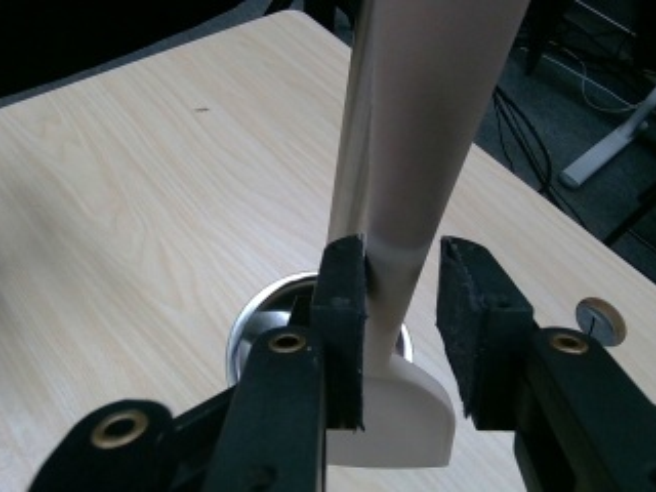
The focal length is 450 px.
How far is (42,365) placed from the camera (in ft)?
1.127

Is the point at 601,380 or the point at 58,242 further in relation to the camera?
the point at 58,242

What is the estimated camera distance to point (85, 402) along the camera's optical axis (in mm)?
331

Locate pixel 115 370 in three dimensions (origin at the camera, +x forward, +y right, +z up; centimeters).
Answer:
(34.4, -15.7, -9.2)

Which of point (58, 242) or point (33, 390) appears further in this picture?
point (58, 242)

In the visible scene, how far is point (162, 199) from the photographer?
1.414ft

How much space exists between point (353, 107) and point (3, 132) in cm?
45.3

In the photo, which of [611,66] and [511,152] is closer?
[511,152]

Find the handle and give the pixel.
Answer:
(423, 124)

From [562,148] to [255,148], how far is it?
1.357 metres

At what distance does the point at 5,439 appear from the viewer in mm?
316

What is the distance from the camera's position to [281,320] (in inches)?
14.55

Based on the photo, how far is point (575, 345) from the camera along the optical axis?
0.069 m

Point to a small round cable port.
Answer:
(601,318)

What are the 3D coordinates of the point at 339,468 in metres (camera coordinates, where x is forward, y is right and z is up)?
(0.313, 0.008, -0.157)

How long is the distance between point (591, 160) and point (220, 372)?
57.99 inches

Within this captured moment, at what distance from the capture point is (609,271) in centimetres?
42.6

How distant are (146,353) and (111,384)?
3.1 cm

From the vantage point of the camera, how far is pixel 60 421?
324 millimetres
